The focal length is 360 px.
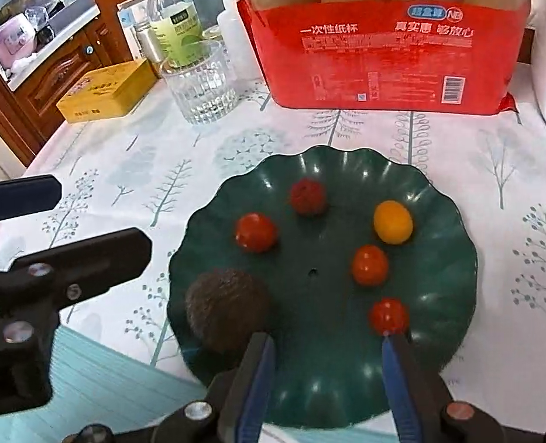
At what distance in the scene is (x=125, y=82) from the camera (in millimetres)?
514

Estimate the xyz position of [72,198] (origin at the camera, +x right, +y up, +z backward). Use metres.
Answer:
(-0.279, 0.036, -0.441)

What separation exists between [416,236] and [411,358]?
19.3cm

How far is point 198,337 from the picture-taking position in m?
0.24

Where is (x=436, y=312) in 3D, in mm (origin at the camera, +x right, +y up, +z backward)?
(114, -64, -226)

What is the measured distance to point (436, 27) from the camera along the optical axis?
270 millimetres

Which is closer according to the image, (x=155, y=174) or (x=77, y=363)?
(x=77, y=363)

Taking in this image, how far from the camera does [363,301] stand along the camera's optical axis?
0.26m

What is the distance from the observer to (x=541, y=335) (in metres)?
0.20

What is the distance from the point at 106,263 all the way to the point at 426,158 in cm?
31.2

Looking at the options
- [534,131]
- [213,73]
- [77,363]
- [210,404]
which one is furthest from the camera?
[213,73]

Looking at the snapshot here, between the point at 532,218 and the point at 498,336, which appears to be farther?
the point at 532,218

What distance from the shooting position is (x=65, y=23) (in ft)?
4.00

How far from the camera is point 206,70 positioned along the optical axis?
0.40m

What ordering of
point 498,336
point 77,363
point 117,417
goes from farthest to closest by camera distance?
point 77,363, point 117,417, point 498,336

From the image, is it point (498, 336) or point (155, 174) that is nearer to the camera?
point (498, 336)

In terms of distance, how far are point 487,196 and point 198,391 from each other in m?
0.30

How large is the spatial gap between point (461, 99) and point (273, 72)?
8.27 inches

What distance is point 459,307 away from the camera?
0.22m

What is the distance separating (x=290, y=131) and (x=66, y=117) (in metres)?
0.47

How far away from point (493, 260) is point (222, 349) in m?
0.22

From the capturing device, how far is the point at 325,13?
0.947 feet

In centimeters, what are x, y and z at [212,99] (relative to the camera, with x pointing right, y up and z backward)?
(-8.0, 15.5, -43.3)
